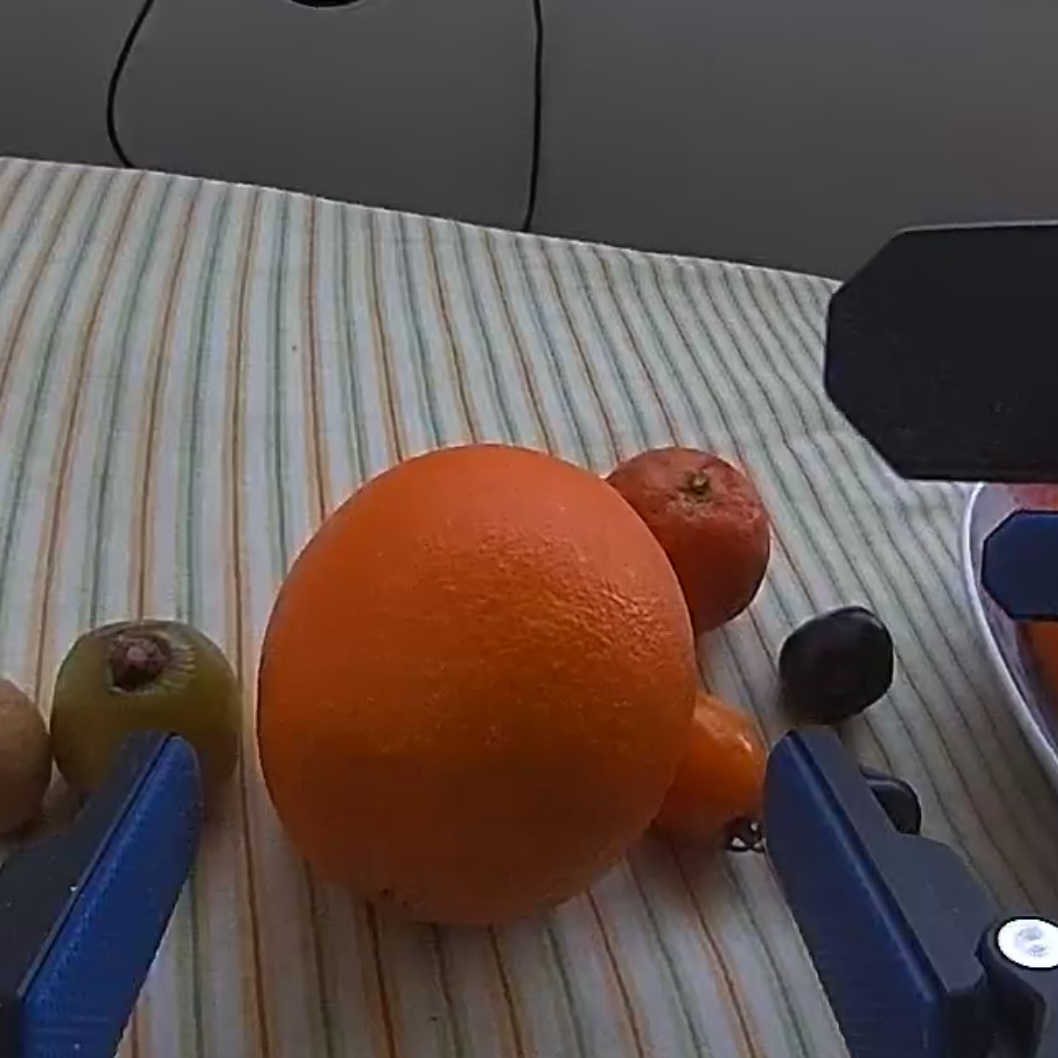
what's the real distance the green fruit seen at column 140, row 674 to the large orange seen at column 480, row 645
around 2.1 in
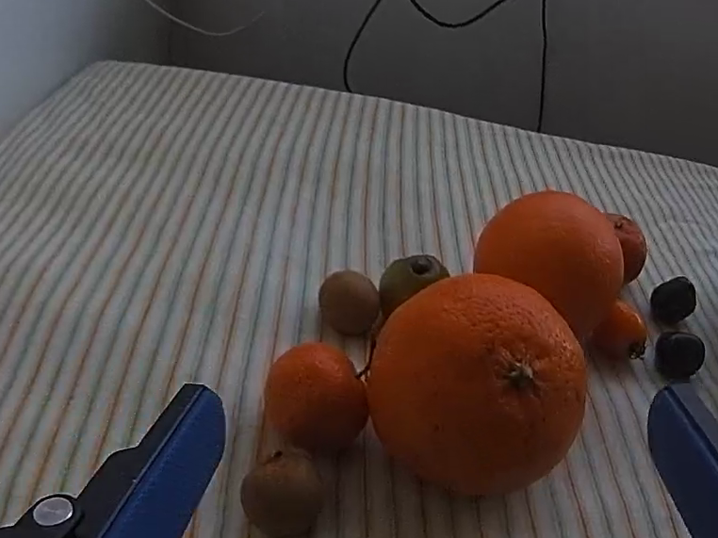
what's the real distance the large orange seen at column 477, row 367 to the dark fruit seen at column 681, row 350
around 5.4 in
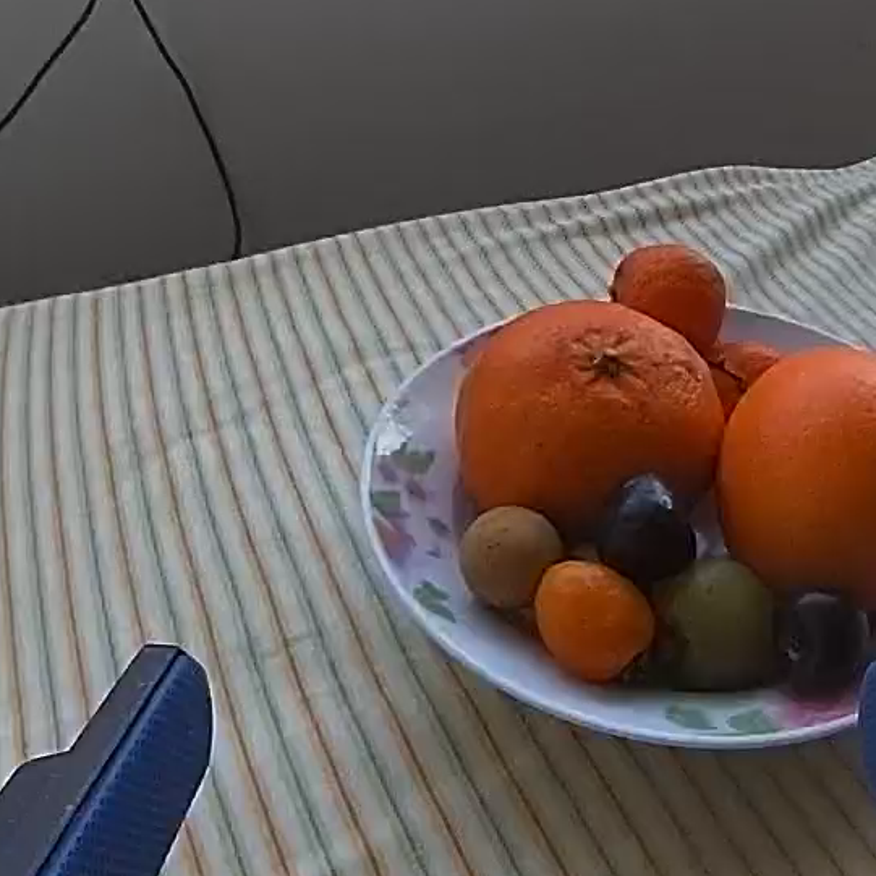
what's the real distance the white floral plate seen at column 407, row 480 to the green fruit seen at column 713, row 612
around 3.6 in
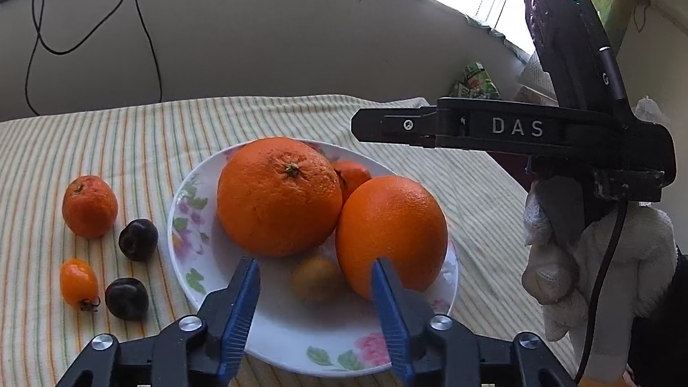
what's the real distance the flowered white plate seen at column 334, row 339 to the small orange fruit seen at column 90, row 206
around 6.1 in
